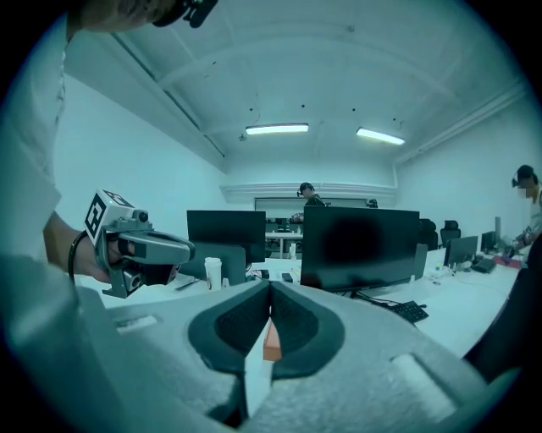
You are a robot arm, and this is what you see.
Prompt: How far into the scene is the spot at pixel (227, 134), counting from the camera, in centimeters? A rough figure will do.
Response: 298 centimeters

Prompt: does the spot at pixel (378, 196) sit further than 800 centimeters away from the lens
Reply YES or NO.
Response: NO

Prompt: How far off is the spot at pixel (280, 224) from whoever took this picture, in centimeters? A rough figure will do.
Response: 384 centimeters

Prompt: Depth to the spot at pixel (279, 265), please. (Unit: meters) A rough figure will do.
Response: 1.09 meters

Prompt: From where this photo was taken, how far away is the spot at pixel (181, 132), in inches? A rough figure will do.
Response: 77 inches

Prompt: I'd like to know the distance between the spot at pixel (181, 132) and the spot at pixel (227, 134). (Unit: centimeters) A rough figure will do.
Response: 130 centimeters

